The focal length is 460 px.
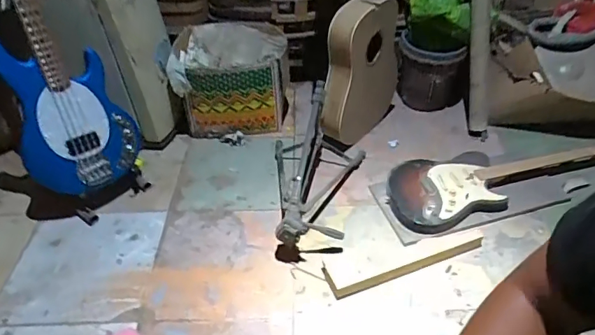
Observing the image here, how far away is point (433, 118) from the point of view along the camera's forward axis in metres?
1.879

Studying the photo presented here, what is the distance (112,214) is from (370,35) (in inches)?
39.46

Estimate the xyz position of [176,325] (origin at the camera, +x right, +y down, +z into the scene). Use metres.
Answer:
(-0.310, 0.407, 1.188)

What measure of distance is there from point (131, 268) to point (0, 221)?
485mm

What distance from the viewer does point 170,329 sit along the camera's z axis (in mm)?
1183

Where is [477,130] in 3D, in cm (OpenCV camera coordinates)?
(69.0, -14.2, 175.5)

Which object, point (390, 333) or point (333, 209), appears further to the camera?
point (333, 209)

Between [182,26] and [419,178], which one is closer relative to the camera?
[419,178]

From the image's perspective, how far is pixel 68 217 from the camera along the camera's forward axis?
1.458m

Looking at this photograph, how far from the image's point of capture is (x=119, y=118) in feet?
4.718

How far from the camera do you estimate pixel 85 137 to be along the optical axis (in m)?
1.377

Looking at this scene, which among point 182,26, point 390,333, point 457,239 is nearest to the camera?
point 390,333

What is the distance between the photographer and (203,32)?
175.7 cm

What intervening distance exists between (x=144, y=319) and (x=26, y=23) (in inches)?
32.54

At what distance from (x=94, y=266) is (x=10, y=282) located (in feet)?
0.713

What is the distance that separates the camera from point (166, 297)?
4.027 feet

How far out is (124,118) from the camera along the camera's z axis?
1.453m

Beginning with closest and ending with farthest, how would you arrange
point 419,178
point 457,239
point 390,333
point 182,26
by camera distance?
point 390,333 < point 457,239 < point 419,178 < point 182,26

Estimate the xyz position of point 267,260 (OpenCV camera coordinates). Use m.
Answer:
(-0.087, 0.270, 1.336)

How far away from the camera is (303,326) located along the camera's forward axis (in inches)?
46.16

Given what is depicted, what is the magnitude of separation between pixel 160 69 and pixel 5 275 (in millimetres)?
767

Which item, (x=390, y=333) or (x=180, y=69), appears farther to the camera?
(x=180, y=69)

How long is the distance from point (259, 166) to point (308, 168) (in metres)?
0.177
